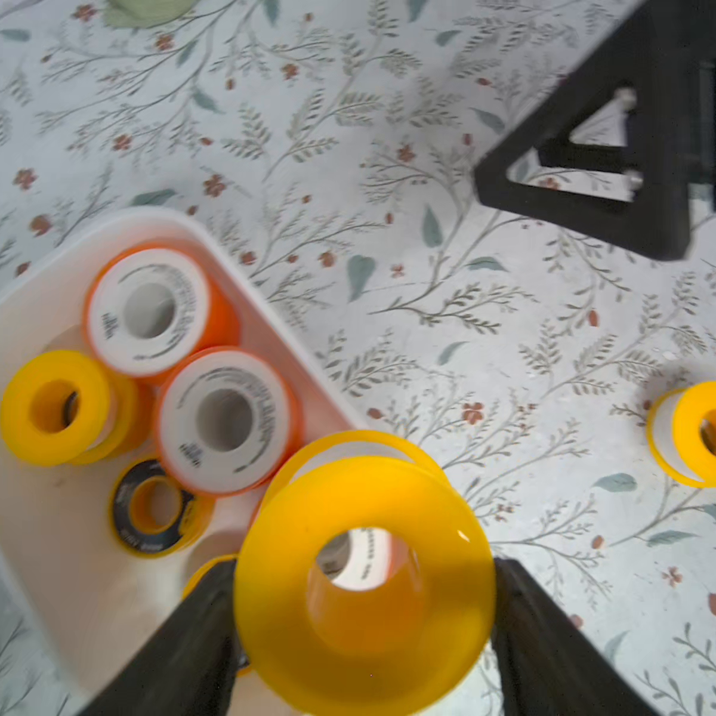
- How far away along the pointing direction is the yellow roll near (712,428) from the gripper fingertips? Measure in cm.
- ~14 cm
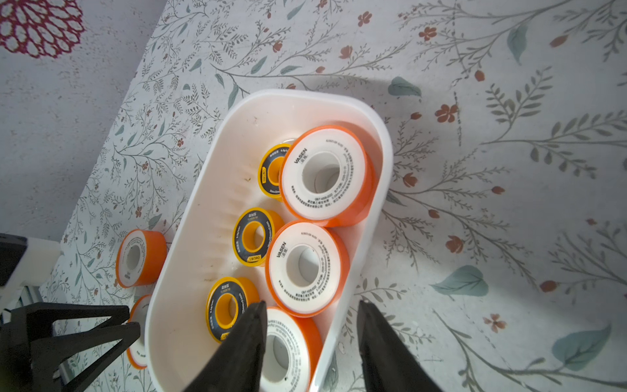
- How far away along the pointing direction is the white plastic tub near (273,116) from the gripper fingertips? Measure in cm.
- ~16 cm
